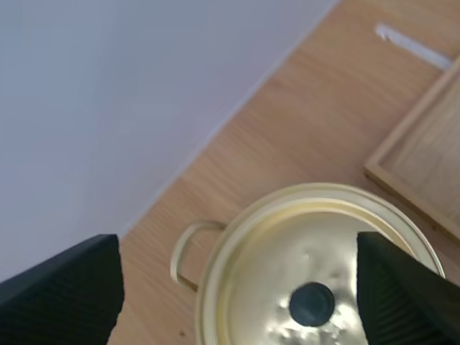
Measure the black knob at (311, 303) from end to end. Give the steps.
Physical size ≈ 3.1 cm
Opposite edges: (311, 282), (311, 327)
Apparent size = 327 - 282 = 45 px
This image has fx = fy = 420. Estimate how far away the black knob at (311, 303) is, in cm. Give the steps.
Distance from the camera = focal length × physical size / apparent size = 420 × 3.1 / 45 = 28.9 cm
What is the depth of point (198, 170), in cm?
47.5
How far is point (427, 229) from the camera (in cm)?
36.5
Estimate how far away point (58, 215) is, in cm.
33.4
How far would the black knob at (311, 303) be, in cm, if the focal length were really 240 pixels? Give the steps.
Distance from the camera = focal length × physical size / apparent size = 240 × 3.1 / 45 = 16.5 cm
